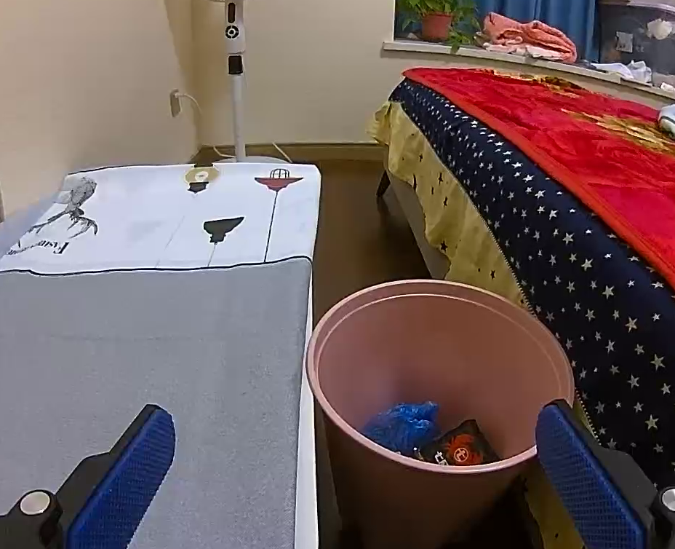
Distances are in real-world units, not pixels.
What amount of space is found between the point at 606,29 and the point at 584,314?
2531 millimetres

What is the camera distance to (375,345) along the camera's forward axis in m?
0.498

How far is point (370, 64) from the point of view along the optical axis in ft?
5.315

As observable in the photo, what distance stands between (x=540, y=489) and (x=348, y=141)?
1608mm

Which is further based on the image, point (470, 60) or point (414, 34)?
point (414, 34)

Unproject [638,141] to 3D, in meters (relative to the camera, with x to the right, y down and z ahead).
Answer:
(0.514, -0.233, 0.619)

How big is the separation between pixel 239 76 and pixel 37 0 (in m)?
0.923

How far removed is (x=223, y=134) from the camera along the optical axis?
1.725 meters

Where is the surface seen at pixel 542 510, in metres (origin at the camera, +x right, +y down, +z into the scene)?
(0.205, 0.237, 0.371)

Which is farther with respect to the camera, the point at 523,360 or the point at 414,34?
the point at 414,34

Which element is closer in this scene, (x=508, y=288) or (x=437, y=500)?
(x=437, y=500)

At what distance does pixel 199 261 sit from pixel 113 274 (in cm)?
11.2

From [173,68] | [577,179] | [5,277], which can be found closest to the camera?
[577,179]

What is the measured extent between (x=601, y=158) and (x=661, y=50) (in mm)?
1968

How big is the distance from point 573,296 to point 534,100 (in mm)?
615

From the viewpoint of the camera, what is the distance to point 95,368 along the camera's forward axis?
0.361 meters

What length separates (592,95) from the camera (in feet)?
3.635

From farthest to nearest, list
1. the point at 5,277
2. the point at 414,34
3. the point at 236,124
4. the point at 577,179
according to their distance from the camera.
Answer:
the point at 414,34
the point at 236,124
the point at 5,277
the point at 577,179

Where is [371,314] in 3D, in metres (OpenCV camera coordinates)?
(0.036, 0.043, 0.481)

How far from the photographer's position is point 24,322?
411 mm

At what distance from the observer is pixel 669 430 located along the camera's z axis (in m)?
0.232

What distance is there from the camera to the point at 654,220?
1.124 ft

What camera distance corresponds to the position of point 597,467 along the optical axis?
7.4 cm
